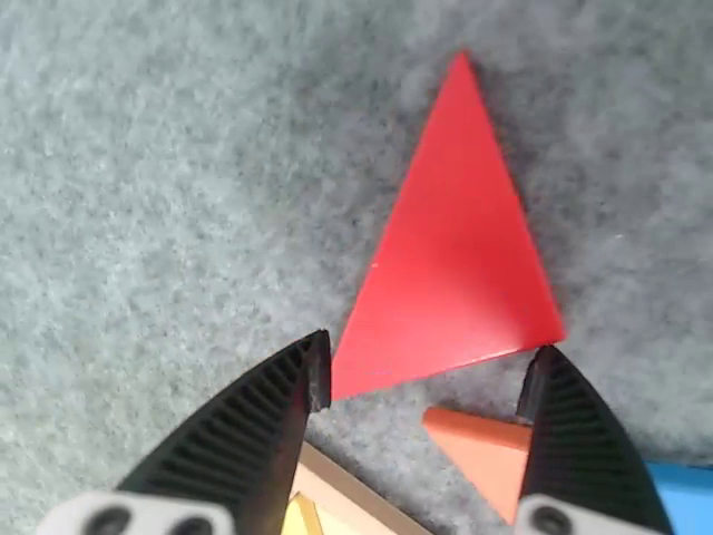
The actual distance between the spot at pixel <270, 149> and the spot at pixel <442, 215> is close to 5 cm.
In camera coordinates, the spot at pixel <270, 149> has a depth of 13 cm.
Taking depth into account, the spot at pixel <566, 506> and the spot at pixel <128, 133> are 14 cm apart.
In camera coordinates, the spot at pixel <566, 506> has a depth of 7 cm.
The distance from the spot at pixel <305, 340> to the spot at pixel <220, 50> is 8 cm.
The spot at pixel <305, 340> has a depth from the camera of 12 cm.
